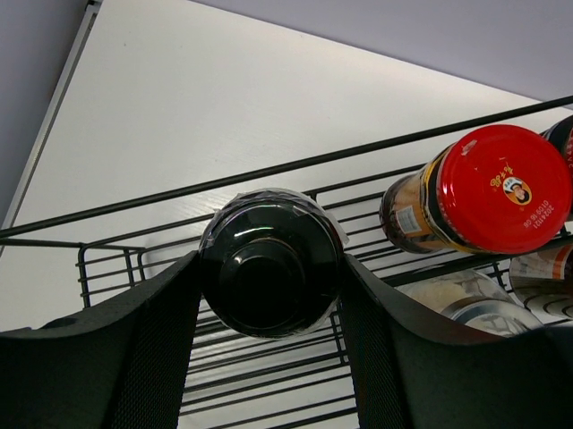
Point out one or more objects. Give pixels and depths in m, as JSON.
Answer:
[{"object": "red-lidded jar", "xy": [501, 183], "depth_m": 0.170}, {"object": "black-lidded jar", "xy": [269, 237], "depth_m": 0.130}]

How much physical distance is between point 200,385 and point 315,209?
0.370 m

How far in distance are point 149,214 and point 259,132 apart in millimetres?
175

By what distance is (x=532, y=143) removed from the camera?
0.563 ft

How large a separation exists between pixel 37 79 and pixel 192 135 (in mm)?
237

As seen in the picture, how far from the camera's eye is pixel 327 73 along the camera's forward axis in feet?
1.524

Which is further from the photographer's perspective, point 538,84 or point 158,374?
point 538,84

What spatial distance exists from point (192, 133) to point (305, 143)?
0.148 m

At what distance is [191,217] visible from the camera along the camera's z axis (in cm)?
44.7

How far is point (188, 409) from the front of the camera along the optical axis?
421 millimetres

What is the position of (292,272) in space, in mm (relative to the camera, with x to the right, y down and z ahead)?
(2, 20, 124)

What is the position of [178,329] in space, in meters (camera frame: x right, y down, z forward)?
(-0.033, 0.035, 0.108)

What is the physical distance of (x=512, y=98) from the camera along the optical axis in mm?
458

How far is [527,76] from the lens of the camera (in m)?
0.423

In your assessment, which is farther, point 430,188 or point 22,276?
point 22,276

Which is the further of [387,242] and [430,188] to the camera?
[387,242]

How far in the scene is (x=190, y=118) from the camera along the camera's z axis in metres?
0.461

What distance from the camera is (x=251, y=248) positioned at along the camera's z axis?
0.125 meters
